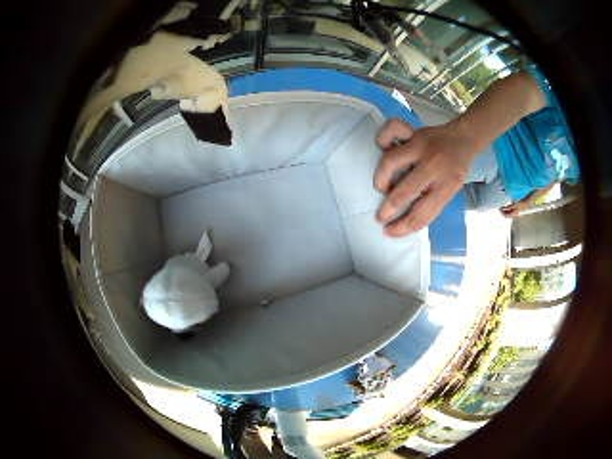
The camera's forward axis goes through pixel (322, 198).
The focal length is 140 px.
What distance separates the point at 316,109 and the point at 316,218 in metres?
0.169

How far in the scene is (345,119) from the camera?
0.472 feet

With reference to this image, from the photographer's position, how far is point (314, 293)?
0.210m

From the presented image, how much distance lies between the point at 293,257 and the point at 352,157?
0.179 metres

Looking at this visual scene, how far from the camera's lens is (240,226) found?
0.209 m

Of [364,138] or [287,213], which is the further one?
[287,213]

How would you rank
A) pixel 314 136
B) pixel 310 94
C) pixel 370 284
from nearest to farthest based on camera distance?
pixel 310 94 → pixel 314 136 → pixel 370 284

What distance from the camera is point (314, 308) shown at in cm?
17.0

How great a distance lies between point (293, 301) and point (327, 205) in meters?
0.167

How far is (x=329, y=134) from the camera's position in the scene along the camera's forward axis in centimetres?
16.9

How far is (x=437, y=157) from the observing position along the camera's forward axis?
10.1 centimetres

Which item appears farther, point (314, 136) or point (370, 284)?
point (370, 284)

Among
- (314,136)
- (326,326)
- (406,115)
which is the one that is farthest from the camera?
(406,115)

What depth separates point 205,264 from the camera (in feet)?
0.524

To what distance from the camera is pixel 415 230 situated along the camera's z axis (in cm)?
12.5

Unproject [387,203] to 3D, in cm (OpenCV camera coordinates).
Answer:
(6.8, -0.8, 13.4)

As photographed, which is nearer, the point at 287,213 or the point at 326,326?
the point at 326,326

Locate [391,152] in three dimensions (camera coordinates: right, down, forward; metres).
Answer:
(0.069, -0.057, 0.121)

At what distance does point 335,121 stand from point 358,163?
0.210 ft

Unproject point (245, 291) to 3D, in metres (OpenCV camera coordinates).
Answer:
(-0.115, 0.125, 0.193)

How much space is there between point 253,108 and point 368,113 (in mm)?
123

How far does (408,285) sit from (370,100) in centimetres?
51.7

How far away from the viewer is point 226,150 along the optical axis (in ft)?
0.437
